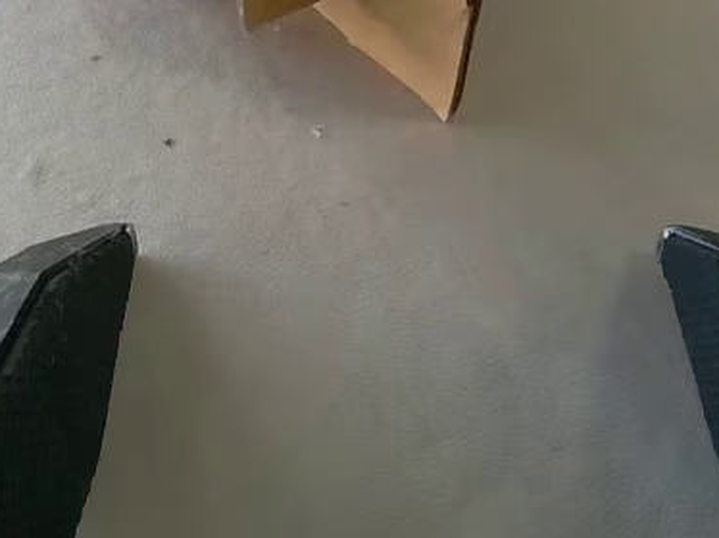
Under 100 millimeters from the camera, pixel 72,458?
yes
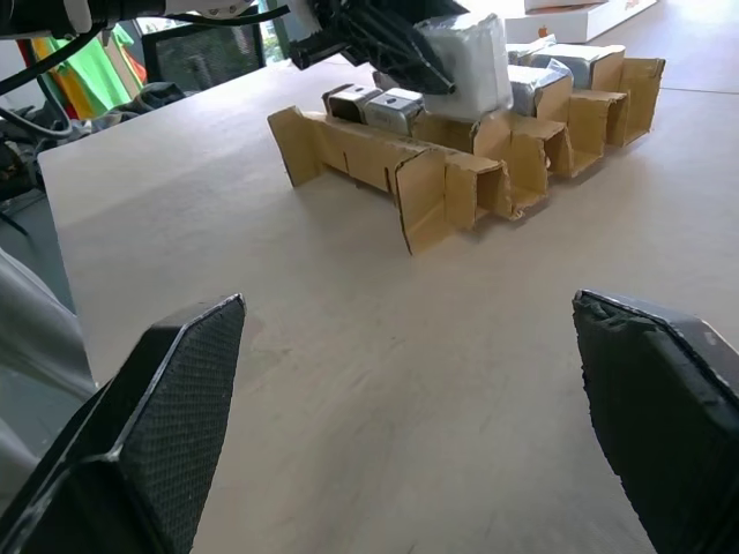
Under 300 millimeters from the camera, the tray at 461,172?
yes
